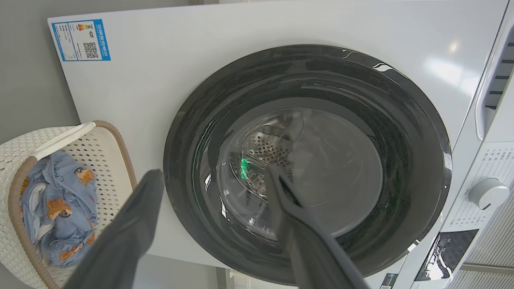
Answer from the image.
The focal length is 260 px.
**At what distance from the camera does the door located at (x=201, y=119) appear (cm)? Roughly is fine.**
40

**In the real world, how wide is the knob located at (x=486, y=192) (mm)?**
48

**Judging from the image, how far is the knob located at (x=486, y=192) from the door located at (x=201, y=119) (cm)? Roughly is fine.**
45

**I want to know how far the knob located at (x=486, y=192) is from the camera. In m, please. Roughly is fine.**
0.37

